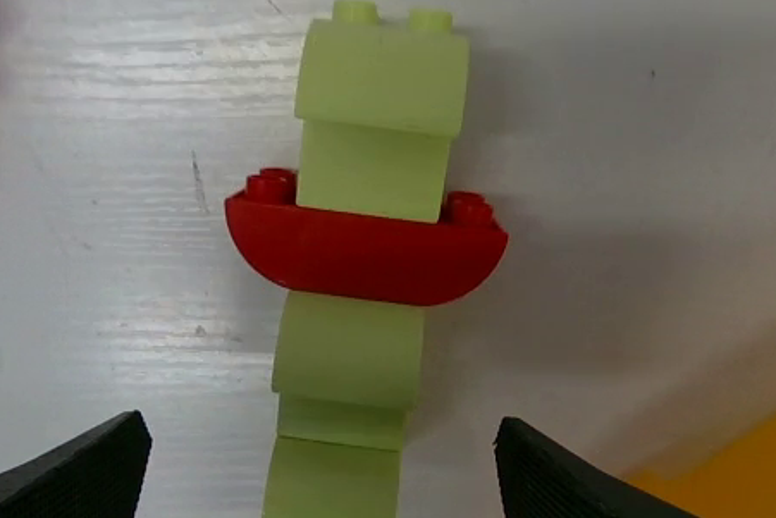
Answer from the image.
1. Which way, up or down in the image, would the red curved lego at 307,248 have to slide to end up at the yellow-green lego at 379,100?
up
2. Do you think the yellow-green lego at 379,100 is too wide for the gripper fingers if they open to 0.08 meters? True or false?
false
